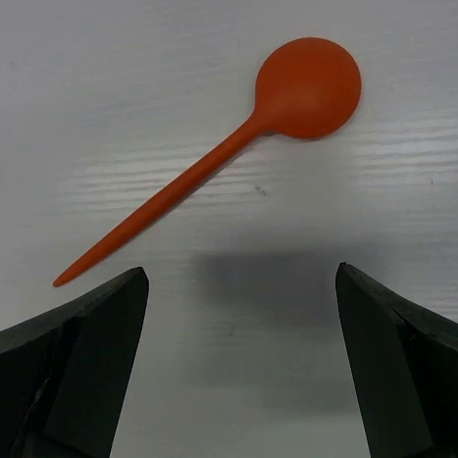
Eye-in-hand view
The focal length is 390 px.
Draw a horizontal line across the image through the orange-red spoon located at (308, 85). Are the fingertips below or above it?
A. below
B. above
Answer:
A
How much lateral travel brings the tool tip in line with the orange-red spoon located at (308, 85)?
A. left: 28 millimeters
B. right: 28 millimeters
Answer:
B
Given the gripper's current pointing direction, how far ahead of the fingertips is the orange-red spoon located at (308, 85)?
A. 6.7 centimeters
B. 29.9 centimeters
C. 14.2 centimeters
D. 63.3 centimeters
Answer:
A
